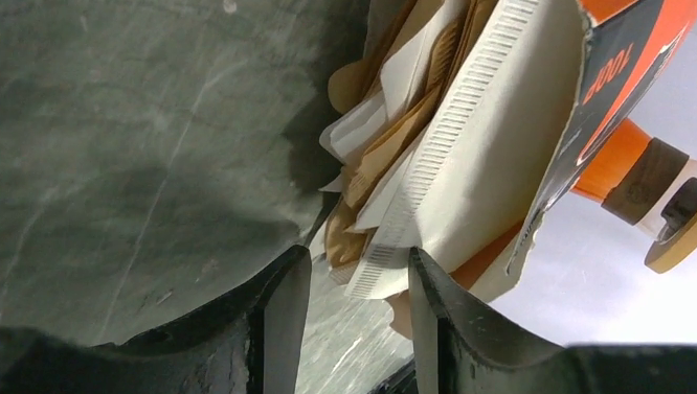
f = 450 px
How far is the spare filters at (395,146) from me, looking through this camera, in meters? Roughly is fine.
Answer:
0.11 meters.
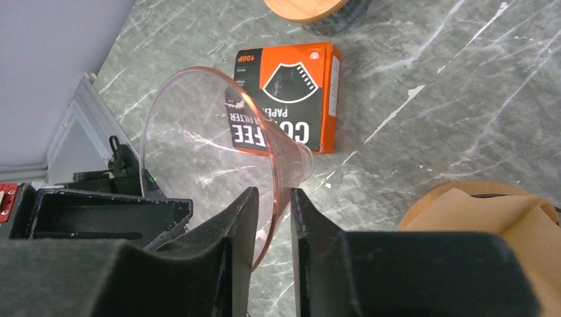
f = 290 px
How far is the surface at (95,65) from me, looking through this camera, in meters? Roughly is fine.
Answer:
0.63 meters.
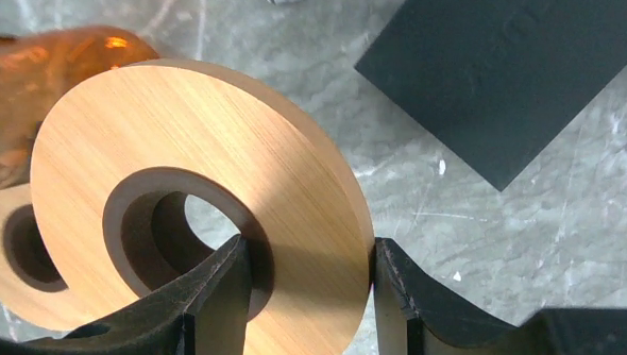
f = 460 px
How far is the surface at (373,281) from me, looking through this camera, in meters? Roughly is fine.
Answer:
0.14 meters.
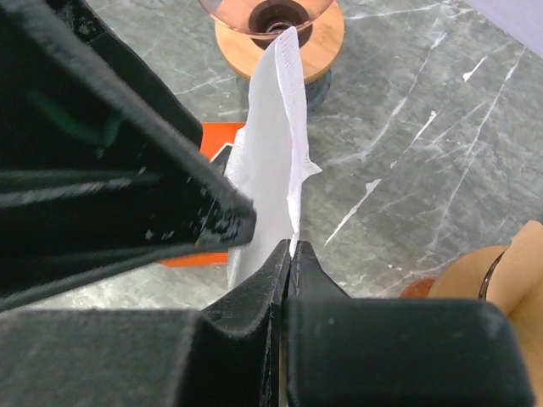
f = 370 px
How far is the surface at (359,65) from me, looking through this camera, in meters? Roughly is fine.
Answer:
0.45 meters.
